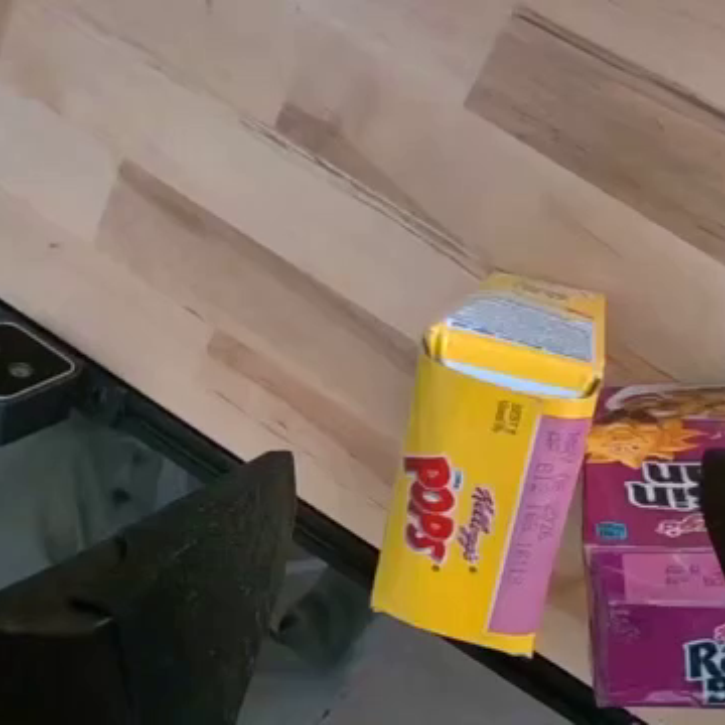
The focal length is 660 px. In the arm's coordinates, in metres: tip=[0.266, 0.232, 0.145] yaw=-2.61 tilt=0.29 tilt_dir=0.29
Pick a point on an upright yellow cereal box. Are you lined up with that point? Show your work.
Upright yellow cereal box: pixel (490, 484)
Spot straight below the gripper: (532, 418)
Error right in the picture: about -0.008 m
Error up in the picture: about -0.016 m
Picture right, in the arm's axes = (cos(yaw), sin(yaw)) = (cos(-2.61), sin(-2.61)) = (-0.862, -0.507)
Picture up, in the arm's axes = (-sin(yaw), cos(yaw)) = (0.507, -0.862)
Move = error right * picture right + error up * picture up = -0.008 * (-0.862, -0.507) + (-0.016) * (0.507, -0.862) = (-0.001, 0.018) m
Goal = tip + move = (0.266, 0.232) + (-0.001, 0.018) = (0.265, 0.250) m
Length of the move = sqrt((-0.001)^2 + 0.018^2) = 0.018 m
Lined up (within 0.02 m)? 0.018 < 0.02, so yes
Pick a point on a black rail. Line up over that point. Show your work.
Black rail: pixel (89, 383)
Spot straight below the gripper: (532, 418)
Error right in the picture: about -0.227 m
Error up in the picture: about -0.050 m, ignoring height (the point only appears above the landing spot because of the viewpoint)
Picture right, in the arm's axes = (cos(yaw), sin(yaw)) = (cos(-2.61), sin(-2.61)) = (-0.862, -0.507)
Picture up, in the arm's axes = (-sin(yaw), cos(yaw)) = (0.507, -0.862)
Move = error right * picture right + error up * picture up = -0.227 * (-0.862, -0.507) + (-0.050) * (0.507, -0.862) = (0.170, 0.158) m
Goal = tip + move = (0.266, 0.232) + (0.170, 0.158) = (0.436, 0.390) m
Length of the move = sqrt(0.170^2 + 0.158^2) = 0.232 m
Lined up before moving (within 0.02 m)? 0.232 >= 0.02, so no
